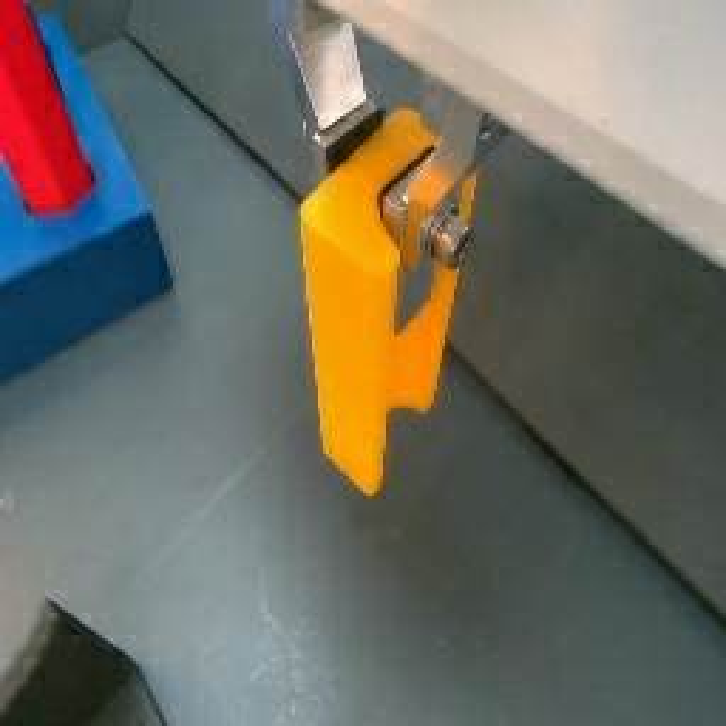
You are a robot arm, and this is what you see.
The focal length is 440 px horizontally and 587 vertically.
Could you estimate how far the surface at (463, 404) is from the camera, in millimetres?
About 265 millimetres from the camera.
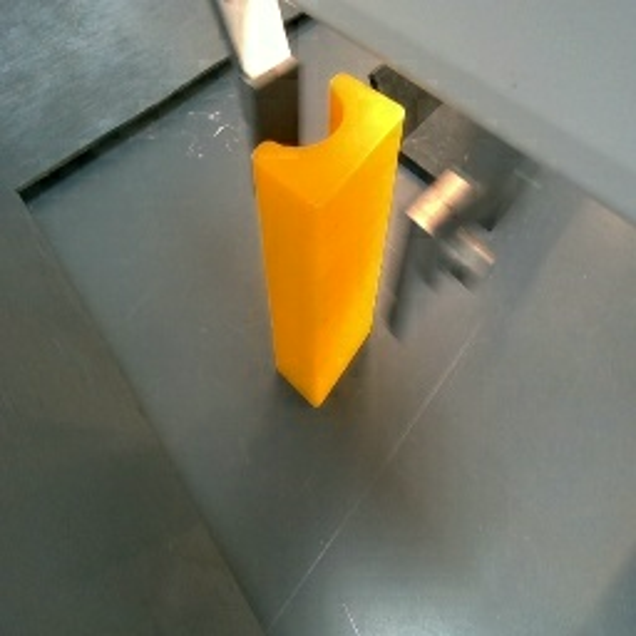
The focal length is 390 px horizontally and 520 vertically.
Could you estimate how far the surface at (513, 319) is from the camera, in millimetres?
About 216 millimetres from the camera.
